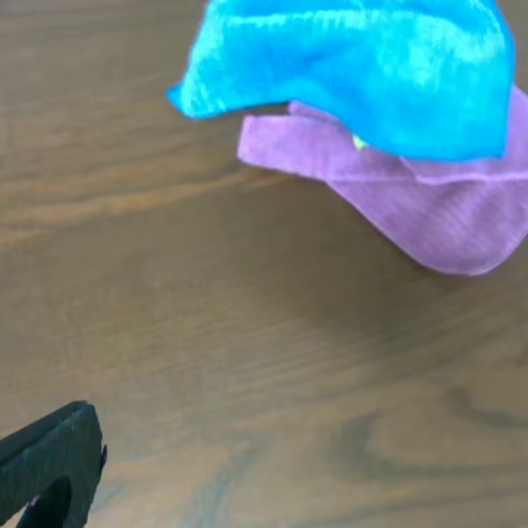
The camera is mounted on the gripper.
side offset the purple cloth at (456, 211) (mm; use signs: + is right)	96
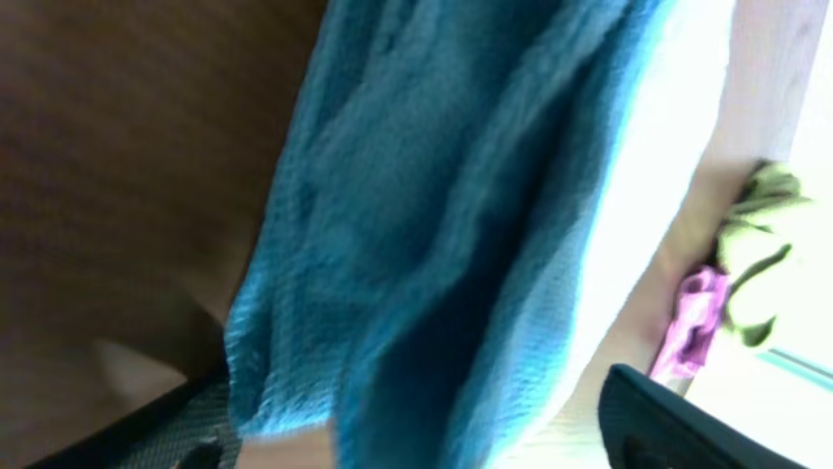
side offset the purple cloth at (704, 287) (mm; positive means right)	293
